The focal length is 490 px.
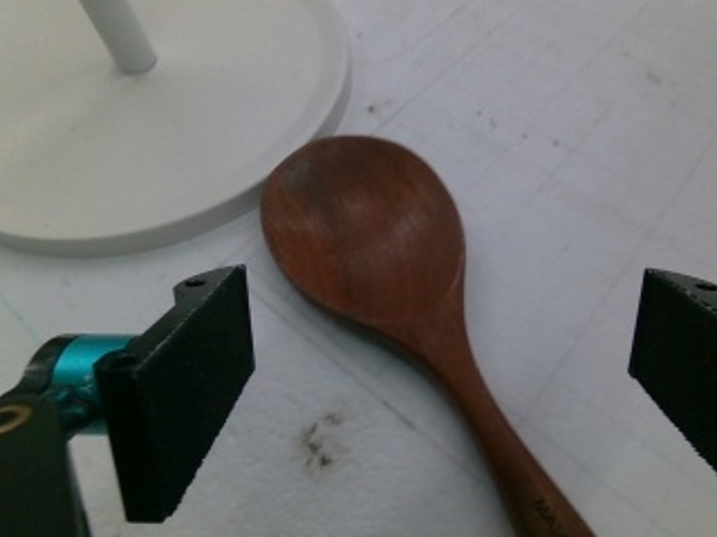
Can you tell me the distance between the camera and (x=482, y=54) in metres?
0.255

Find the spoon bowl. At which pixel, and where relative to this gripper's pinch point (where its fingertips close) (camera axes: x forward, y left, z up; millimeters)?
[368, 229], offset (77, 14, 23)

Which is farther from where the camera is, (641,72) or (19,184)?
(641,72)

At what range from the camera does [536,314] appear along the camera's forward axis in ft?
0.589

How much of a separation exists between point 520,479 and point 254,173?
15.4 cm

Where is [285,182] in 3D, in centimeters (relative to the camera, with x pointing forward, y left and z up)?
(20.1, 2.9, 3.5)

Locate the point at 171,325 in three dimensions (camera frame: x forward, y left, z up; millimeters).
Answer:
(78, 29, -9)

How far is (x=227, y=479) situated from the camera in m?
0.158

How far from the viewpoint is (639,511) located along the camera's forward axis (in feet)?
0.474

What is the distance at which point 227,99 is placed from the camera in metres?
0.233

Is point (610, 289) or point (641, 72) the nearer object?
point (610, 289)

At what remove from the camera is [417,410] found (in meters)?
0.165

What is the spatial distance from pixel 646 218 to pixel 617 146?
0.041 metres

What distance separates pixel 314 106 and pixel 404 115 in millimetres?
43

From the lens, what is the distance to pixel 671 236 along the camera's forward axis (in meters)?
0.192

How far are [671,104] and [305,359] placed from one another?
0.706 feet

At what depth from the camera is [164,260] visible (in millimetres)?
201

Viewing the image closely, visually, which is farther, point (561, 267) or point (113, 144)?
point (113, 144)
